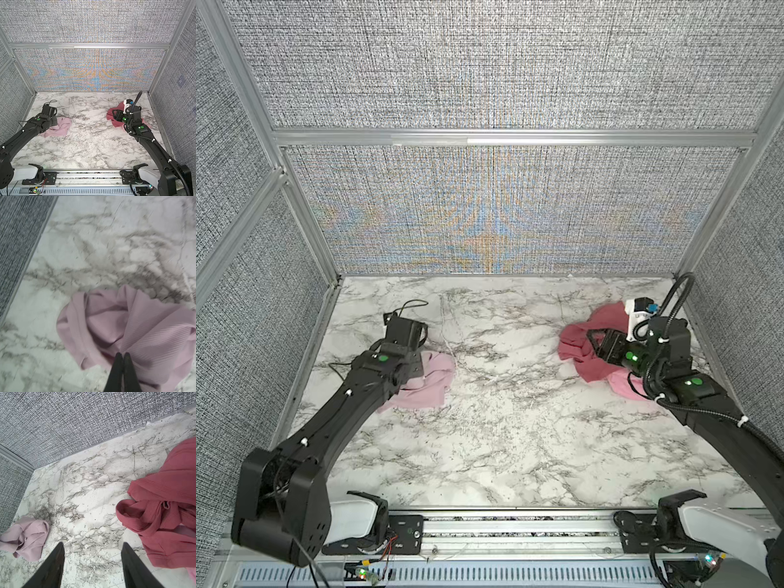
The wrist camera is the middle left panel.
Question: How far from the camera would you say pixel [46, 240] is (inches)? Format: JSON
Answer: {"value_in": 12.4}

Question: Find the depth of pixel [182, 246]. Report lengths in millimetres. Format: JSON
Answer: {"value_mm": 212}

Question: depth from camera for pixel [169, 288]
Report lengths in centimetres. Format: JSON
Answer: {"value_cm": 20.3}

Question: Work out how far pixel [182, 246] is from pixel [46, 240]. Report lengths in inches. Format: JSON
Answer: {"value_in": 13.0}

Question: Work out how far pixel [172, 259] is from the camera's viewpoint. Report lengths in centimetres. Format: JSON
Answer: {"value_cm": 21.3}

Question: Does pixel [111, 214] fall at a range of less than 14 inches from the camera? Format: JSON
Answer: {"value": true}

